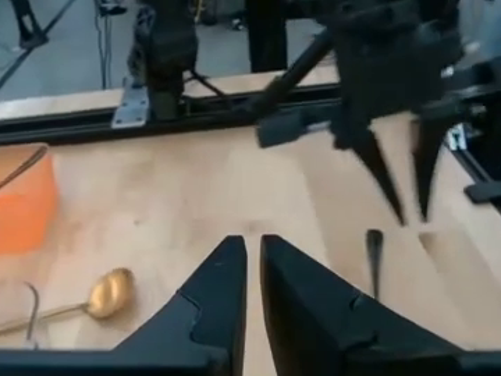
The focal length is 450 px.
**Find the depth of the gold metal spoon at (110, 297).**
I'd say 40.8 centimetres.

**How do I reposition the tool tip sideways and up or down so it's aimed at the gold metal spoon at (110, 297)?**
Jog 9.9 centimetres to the left and 18.2 centimetres down.

